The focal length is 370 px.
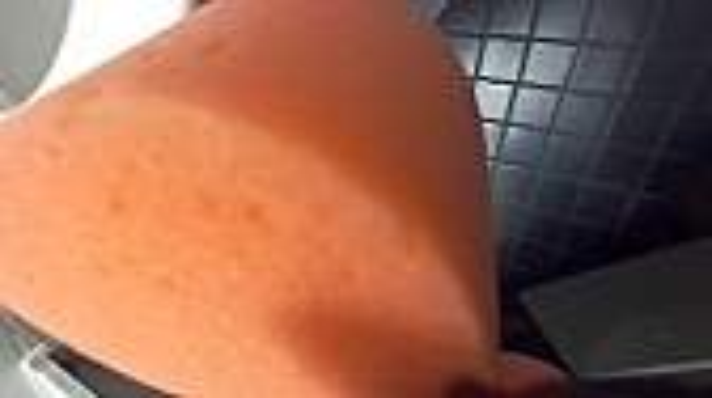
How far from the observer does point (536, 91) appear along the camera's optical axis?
0.438 meters

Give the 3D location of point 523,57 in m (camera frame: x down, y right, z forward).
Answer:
(-0.169, 0.207, 0.429)

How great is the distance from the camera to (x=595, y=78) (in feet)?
1.346

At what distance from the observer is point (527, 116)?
45.5 cm

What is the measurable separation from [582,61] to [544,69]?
3.9 cm

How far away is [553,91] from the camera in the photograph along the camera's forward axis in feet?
1.419

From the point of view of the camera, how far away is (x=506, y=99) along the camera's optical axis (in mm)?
459

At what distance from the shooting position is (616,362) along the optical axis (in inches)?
10.60

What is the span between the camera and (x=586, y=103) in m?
0.432

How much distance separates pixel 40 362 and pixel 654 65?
1.146 meters

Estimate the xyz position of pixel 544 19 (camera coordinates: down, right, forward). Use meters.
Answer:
(-0.203, 0.219, 0.406)

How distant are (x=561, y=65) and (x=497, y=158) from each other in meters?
0.134

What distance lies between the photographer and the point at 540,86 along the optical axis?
0.434 meters

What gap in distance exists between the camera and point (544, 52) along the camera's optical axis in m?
0.415

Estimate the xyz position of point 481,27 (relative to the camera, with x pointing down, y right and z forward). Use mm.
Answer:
(-209, 162, 441)
